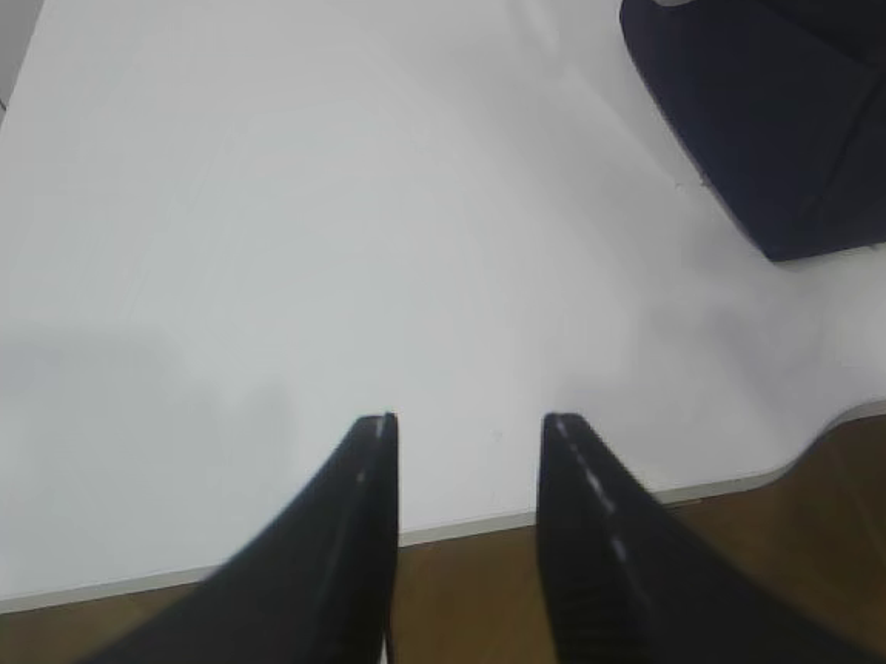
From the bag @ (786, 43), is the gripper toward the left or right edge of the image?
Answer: Left.
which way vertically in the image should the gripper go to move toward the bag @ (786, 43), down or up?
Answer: Up.
